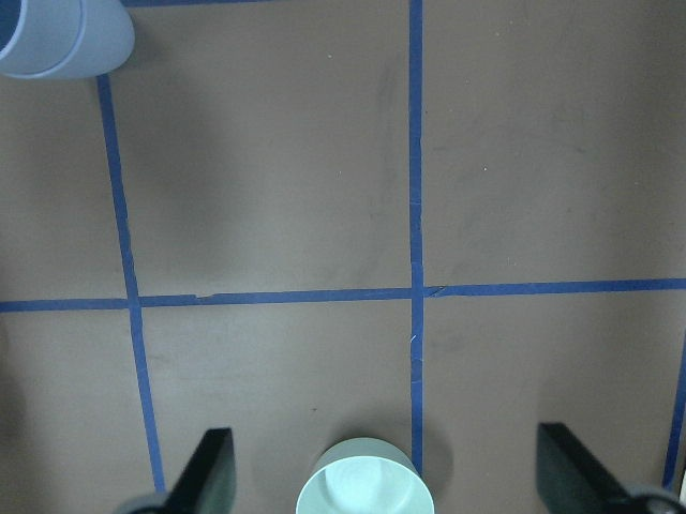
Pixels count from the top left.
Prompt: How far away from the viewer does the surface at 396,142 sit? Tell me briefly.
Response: Somewhere near 15.5 inches.

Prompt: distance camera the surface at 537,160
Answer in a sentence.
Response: I'd estimate 15.5 inches.

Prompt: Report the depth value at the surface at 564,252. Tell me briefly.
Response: About 16.3 inches from the camera.

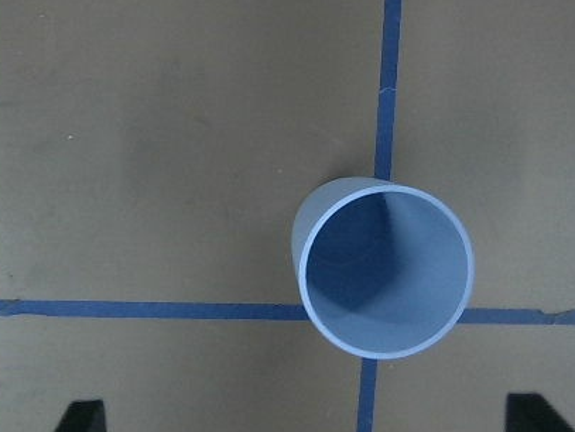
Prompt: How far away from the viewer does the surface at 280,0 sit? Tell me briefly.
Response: Somewhere near 14.4 inches.

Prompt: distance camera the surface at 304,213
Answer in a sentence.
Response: I'd estimate 13.9 inches.

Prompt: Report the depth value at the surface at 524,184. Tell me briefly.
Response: About 15.8 inches from the camera.

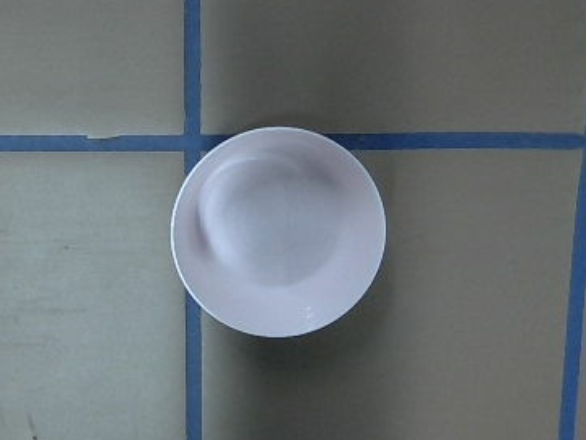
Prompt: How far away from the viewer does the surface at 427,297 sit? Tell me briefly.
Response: Somewhere near 19.0 inches.

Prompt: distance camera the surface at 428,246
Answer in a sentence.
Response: I'd estimate 18.8 inches.

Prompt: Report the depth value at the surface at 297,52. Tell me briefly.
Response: About 17.6 inches from the camera.

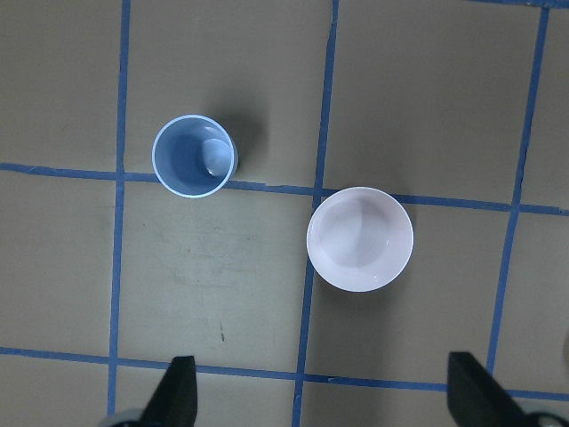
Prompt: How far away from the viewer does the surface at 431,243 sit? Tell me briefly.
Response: Somewhere near 19.9 inches.

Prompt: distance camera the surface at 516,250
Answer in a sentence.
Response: I'd estimate 19.9 inches.

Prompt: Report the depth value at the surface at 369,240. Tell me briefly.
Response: About 19.7 inches from the camera.

